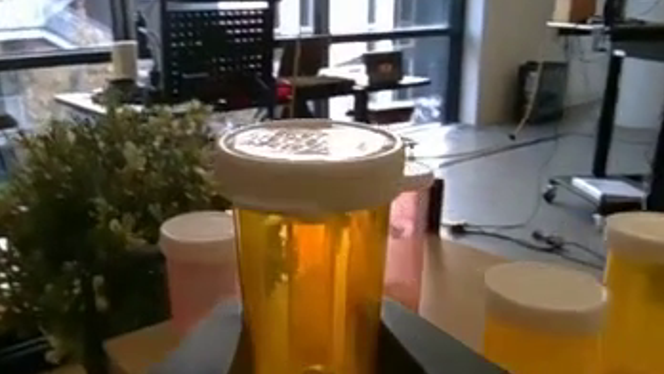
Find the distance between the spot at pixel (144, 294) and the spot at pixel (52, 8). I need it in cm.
roughly 339.4 cm
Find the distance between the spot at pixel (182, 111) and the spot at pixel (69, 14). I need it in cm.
roughly 331.7 cm
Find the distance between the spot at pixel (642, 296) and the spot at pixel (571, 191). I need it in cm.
roughly 370.3 cm
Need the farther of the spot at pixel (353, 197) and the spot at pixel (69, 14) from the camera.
The spot at pixel (69, 14) is further away.
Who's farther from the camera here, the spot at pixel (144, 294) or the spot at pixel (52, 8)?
The spot at pixel (52, 8), by depth.
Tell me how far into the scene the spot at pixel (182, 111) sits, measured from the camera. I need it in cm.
37.2 cm.
